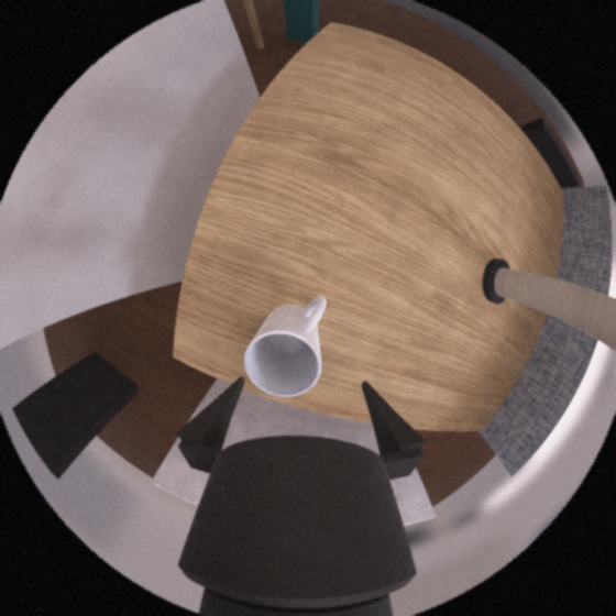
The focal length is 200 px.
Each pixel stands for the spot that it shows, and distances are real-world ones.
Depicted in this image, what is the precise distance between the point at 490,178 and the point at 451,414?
54.5 cm

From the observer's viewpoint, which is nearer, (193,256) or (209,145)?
(193,256)

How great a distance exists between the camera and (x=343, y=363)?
32.2 centimetres

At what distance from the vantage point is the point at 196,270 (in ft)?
0.934

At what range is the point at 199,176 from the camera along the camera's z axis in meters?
0.556

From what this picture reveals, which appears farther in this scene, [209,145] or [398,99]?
[209,145]

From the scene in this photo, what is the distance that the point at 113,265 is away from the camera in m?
0.351

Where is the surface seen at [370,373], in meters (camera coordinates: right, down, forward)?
(0.108, 0.114, 0.328)

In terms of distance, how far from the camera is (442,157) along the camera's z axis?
0.228 meters

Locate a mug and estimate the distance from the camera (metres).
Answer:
[286, 353], 0.310 metres

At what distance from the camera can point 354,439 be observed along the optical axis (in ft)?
2.355

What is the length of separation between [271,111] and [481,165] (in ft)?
1.341

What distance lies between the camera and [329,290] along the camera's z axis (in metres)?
0.292

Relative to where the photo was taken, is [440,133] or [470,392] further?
[470,392]

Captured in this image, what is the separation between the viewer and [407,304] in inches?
11.65

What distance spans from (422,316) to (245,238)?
1.008ft

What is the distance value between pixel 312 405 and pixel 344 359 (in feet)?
0.370

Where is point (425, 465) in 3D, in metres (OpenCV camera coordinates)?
(1.473, 1.985, 1.682)
